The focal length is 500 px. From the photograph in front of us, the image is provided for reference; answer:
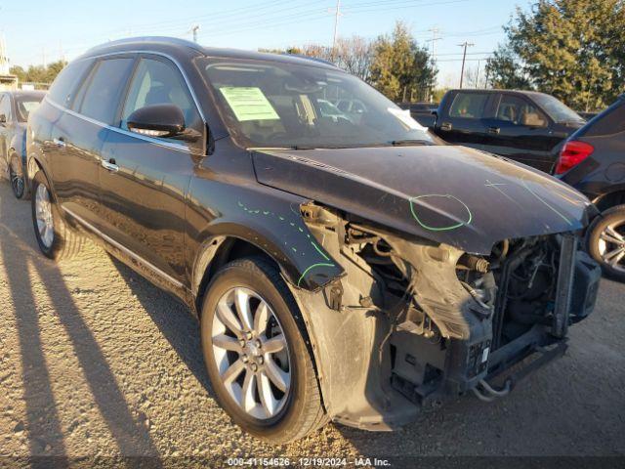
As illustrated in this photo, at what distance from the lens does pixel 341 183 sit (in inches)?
84.9

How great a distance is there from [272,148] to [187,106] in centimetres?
63

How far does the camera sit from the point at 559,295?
262 cm

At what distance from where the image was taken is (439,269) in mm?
2033

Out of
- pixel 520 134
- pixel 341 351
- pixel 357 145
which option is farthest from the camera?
pixel 520 134

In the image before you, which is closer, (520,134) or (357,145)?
(357,145)

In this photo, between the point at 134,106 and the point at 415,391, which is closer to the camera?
the point at 415,391

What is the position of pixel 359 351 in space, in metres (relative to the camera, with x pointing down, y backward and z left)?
(0.50, -2.11, -0.20)

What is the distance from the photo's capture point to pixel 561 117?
823 centimetres

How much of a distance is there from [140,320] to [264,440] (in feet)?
5.63

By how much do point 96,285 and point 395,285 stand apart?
3.06 metres

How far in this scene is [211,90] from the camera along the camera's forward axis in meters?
2.79

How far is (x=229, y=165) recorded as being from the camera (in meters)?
2.51

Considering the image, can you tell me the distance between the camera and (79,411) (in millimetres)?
2600

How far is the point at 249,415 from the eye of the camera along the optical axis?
2.42 meters

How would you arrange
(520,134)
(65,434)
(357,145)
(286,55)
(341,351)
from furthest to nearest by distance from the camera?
(520,134) > (286,55) > (357,145) > (65,434) > (341,351)

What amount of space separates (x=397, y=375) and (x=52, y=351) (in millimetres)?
2264

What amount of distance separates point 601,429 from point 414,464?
1.09 meters

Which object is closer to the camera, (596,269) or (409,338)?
(409,338)

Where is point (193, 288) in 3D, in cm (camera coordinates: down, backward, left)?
(30, -274, 65)

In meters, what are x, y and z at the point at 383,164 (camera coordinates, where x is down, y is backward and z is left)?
(-0.35, -2.46, -0.35)

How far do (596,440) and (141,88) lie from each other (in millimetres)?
3390

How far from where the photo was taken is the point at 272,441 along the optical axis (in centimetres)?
231
